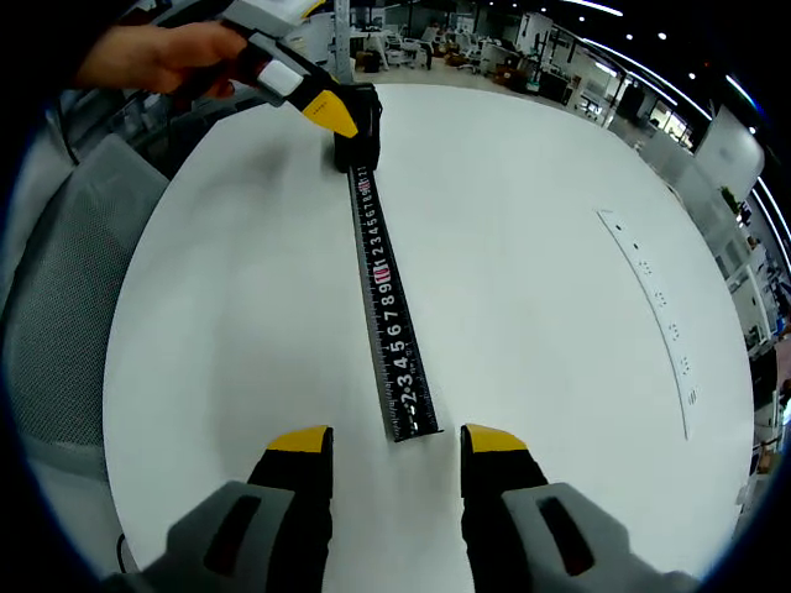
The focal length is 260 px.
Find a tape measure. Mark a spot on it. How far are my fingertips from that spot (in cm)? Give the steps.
Where the fingertips would meet: pixel (409, 423), depth ≈ 12.5 cm
Tape measure: pixel (408, 407), depth ≈ 12.7 cm
Ahead = object depth − fingertip depth = 12.7 − 12.5 = 0.2 cm
Right of the fingertips ≈ -0.1 cm
Down from the fingertips ≈ -0.9 cm
Total distance = √(ahead² + right² + down²) = √(0.2² + (-0.1)² + (-0.9)²) = 0.9 cm
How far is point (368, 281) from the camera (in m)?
0.166
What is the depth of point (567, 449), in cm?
12.9
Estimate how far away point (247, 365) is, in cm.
14.5
